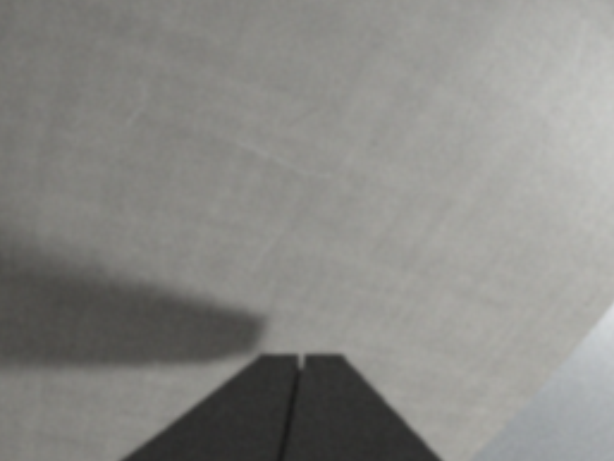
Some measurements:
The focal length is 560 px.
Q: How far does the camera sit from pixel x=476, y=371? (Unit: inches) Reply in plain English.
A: Estimated at 5.3 inches.
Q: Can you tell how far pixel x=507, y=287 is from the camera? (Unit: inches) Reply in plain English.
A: Somewhere near 4.7 inches.
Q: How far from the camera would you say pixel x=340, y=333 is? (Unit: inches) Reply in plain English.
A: 4.7 inches, roughly.
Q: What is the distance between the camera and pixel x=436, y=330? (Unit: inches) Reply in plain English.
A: About 4.9 inches from the camera.
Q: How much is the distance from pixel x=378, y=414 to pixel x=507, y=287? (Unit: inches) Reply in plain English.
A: Close to 2.1 inches.
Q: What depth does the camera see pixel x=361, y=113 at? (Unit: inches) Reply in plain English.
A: That's 3.6 inches.
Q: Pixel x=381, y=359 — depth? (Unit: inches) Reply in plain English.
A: Around 4.9 inches.
